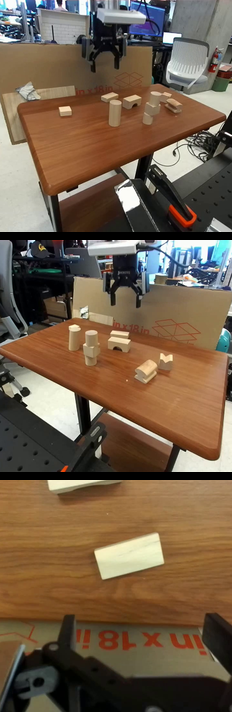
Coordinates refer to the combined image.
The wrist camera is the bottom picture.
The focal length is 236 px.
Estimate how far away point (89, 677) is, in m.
0.085
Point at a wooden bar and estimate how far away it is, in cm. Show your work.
Pixel: (129, 555)
Opposite edges: (97, 565), (161, 547)
Size in pixels = sqrt((161 - 97)**2 + (565 - 547)**2) = 66 px
Real size ~ 6.3 cm
Depth = focal length * real size / size in pixels = 236 * 6.3 / 66 = 22.5 cm
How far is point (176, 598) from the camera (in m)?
0.254
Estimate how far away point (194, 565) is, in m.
0.241
